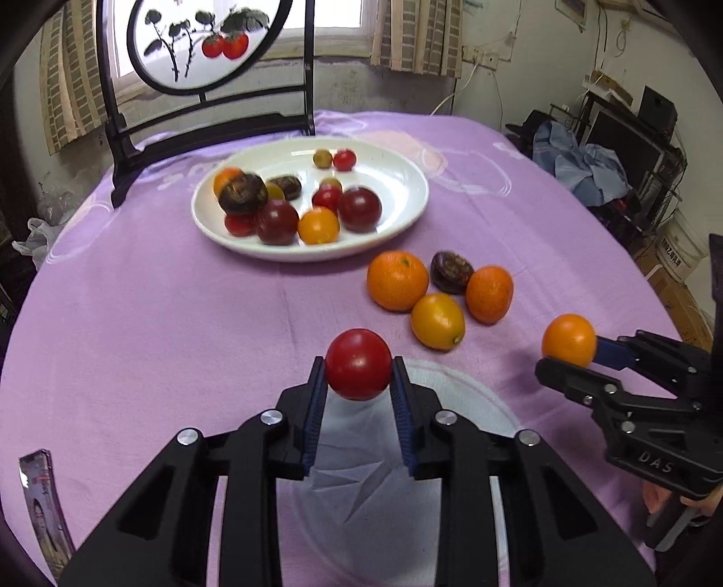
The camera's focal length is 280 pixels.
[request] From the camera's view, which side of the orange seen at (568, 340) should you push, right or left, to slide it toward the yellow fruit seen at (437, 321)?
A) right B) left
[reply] A
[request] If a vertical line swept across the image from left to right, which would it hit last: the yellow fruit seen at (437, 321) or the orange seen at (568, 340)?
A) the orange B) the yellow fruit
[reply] A
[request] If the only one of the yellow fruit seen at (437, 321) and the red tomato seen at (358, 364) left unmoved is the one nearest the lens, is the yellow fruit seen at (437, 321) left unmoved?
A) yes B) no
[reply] B
